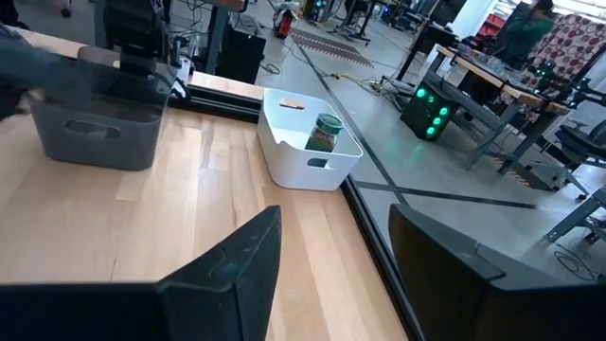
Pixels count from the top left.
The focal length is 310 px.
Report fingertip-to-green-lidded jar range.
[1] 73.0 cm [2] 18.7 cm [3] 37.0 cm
3
